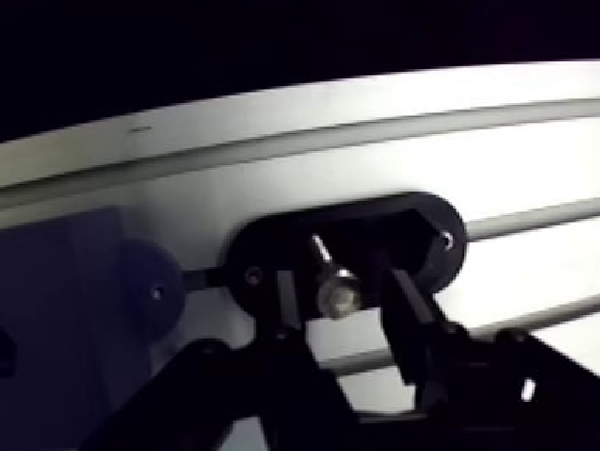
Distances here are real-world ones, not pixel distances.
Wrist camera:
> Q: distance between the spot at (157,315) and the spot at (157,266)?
0.8 inches
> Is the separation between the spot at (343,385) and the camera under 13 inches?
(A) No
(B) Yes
(B) Yes
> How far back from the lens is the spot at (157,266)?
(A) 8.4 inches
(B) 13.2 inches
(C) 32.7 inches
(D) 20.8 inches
(A) 8.4 inches
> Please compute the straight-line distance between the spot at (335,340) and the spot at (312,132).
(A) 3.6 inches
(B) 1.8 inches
(A) 3.6 inches
